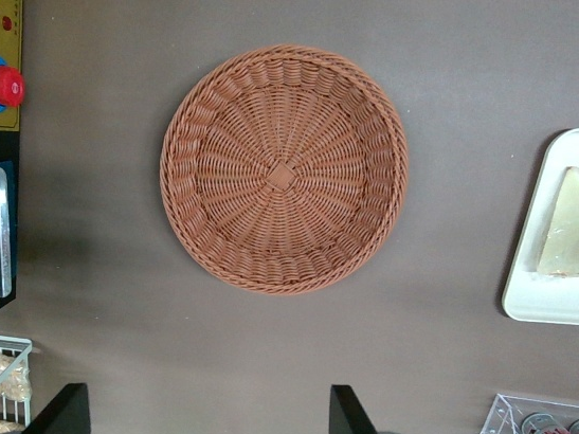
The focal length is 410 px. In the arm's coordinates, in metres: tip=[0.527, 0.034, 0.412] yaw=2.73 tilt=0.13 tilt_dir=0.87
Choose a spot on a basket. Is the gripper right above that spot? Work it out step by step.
Basket: at (284, 167)
Going straight down, the gripper lands at: (243, 212)
Offset right in the picture ≈ 0.053 m
Offset up in the picture ≈ 0.058 m
Picture right, in the arm's axes = (cos(yaw), sin(yaw)) = (cos(2.73), sin(2.73)) = (-0.916, 0.400)
Picture up, in the arm's axes = (-sin(yaw), cos(yaw)) = (-0.400, -0.916)
Move = offset right * picture right + offset up * picture up = 0.053 * (-0.916, 0.400) + 0.058 * (-0.400, -0.916) = (-0.072, -0.032) m
Target = tip + move = (0.527, 0.034) + (-0.072, -0.032) = (0.455, 0.002) m
Distance to move = sqrt((-0.072)^2 + (-0.032)^2) = 0.079 m
Lined up (within 0.02 m)? 0.079 >= 0.02, so no
